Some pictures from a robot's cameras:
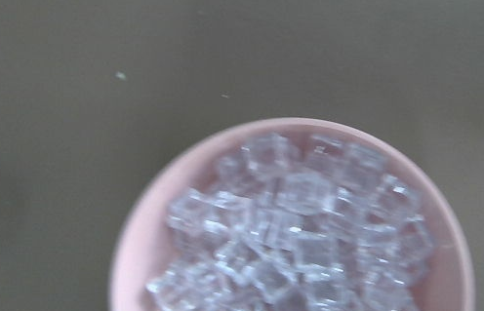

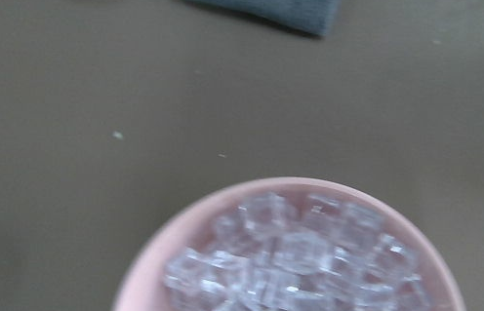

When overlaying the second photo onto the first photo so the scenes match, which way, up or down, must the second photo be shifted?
Up.
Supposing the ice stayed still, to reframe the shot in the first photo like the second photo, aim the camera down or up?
Up.
